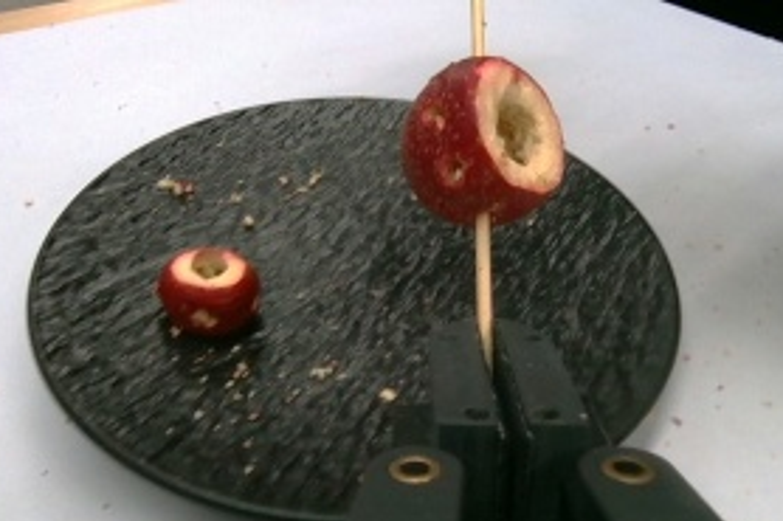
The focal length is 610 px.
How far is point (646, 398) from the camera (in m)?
0.171
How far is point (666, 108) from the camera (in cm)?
35.0
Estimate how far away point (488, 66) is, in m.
0.088
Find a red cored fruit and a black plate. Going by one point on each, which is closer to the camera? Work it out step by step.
Red cored fruit: at (483, 139), depth ≈ 8.5 cm
Black plate: at (246, 418), depth ≈ 16.4 cm
Comparison: 8.5 < 16.4
Closer to the camera: red cored fruit
